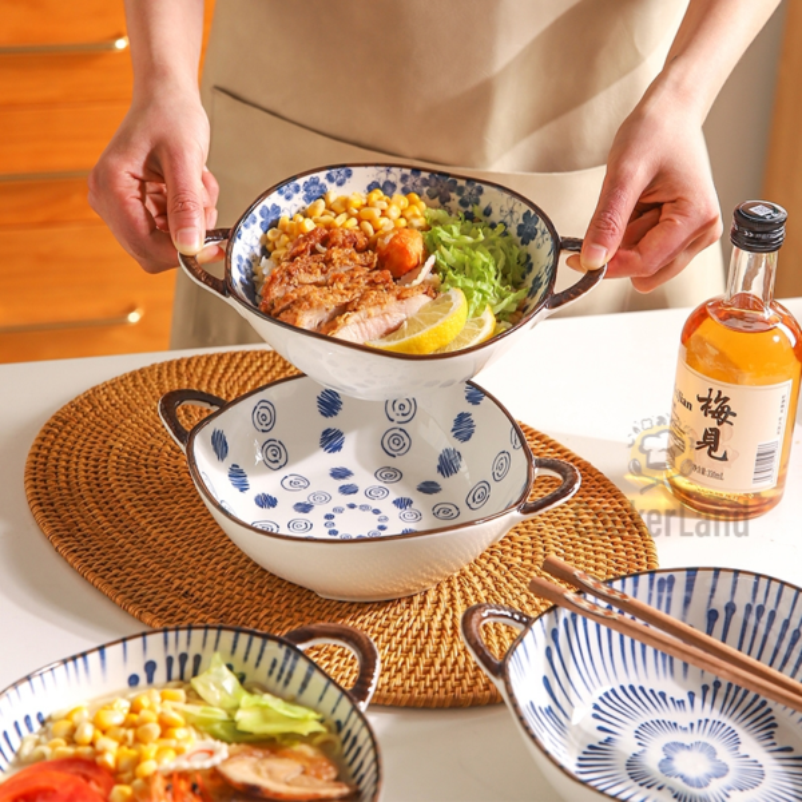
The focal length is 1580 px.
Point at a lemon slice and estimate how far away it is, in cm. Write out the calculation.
Position in the image: (428, 326)
Edge pixels: (372, 346), (467, 304)
Size in the image = sqrt((467 - 372)^2 + (346 - 304)^2) = 104 px
Actual size ≈ 5.9 cm
Distance from the camera = focal length * actual size / size in the image = 1580 * 5.9 / 104 = 89.6 cm
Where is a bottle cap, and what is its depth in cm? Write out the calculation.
Position in the image: (758, 226)
Edge pixels: (730, 234), (787, 215)
Size in the image = sqrt((787 - 730)^2 + (234 - 215)^2) = 60 px
Actual size ≈ 3.4 cm
Distance from the camera = focal length * actual size / size in the image = 1580 * 3.4 / 60 = 89.5 cm
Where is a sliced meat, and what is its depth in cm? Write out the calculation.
Position in the image: (377, 313)
Edge pixels: (324, 333), (432, 290)
Size in the image = sqrt((432 - 324)^2 + (333 - 290)^2) = 116 px
Actual size ≈ 6.8 cm
Distance from the camera = focal length * actual size / size in the image = 1580 * 6.8 / 116 = 92.6 cm
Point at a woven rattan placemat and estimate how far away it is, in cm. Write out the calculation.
Position in the image: (213, 580)
Edge pixels: (26, 473), (651, 564)
Size in the image = sqrt((651 - 26)^2 + (564 - 473)^2) = 632 px
Actual size ≈ 38.4 cm
Distance from the camera = focal length * actual size / size in the image = 1580 * 38.4 / 632 = 96.0 cm
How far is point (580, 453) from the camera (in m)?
1.063
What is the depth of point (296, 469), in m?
1.034
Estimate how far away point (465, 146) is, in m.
1.261
